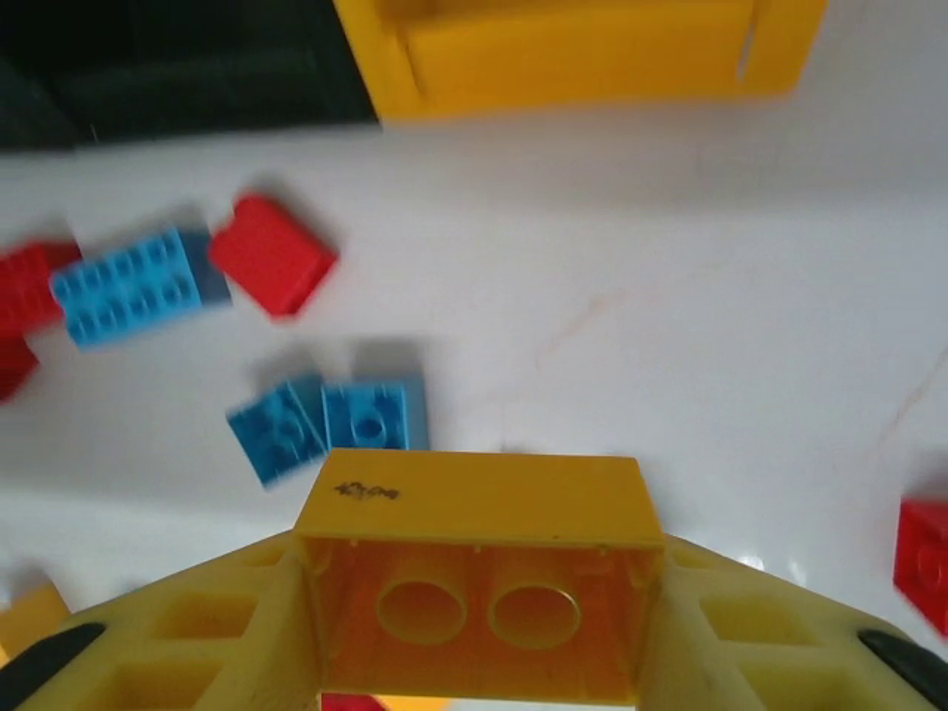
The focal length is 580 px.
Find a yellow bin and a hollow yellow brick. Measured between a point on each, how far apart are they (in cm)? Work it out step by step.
Yellow bin: pixel (578, 52), depth ≈ 15.8 cm
Hollow yellow brick: pixel (474, 504), depth ≈ 8.2 cm
Offset across the image ≈ 10.8 cm
Depth offset = 15.8 - 8.2 = 7.6 cm
Total distance = √(offset across the image² + depth offset²) = √(10.8² + 7.6²) = 13.2 cm
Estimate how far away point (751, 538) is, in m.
0.205
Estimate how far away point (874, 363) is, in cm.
18.8
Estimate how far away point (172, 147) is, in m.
0.232
